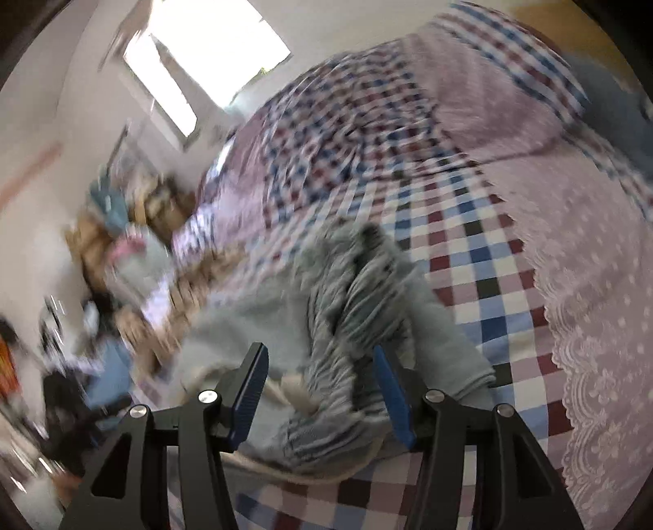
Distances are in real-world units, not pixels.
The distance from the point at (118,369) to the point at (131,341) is ten inches.
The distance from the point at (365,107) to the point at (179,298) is twenty-nine inches.
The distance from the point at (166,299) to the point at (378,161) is thirty-three inches.
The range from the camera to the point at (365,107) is twenty-two inches.
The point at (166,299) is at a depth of thirty-one inches.
